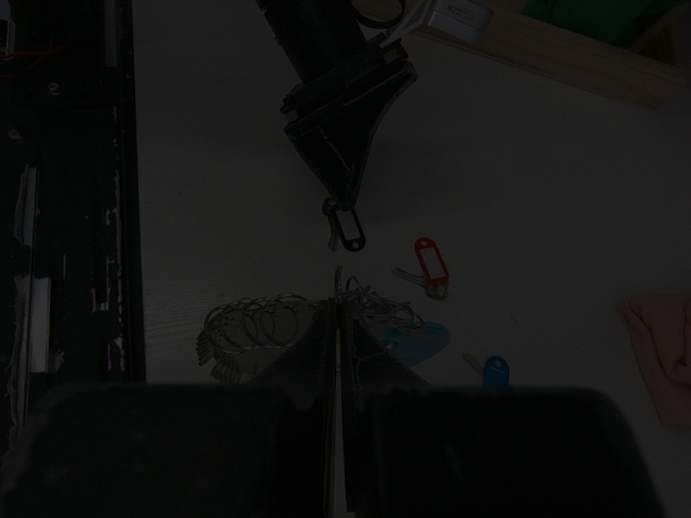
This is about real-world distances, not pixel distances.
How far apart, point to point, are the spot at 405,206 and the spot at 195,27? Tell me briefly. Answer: About 11.3 inches, straight-line.
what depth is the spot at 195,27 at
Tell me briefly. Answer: About 17.0 inches from the camera.
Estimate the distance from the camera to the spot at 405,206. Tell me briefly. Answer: About 15.7 inches from the camera.
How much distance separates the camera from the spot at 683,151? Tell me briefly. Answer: Roughly 20.3 inches.
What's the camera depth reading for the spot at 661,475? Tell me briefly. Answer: 13.5 inches.
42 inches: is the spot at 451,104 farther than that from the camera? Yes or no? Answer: no
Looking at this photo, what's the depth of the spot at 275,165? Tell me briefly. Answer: Approximately 15.3 inches.
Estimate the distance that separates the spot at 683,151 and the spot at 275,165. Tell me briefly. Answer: ~19.7 inches
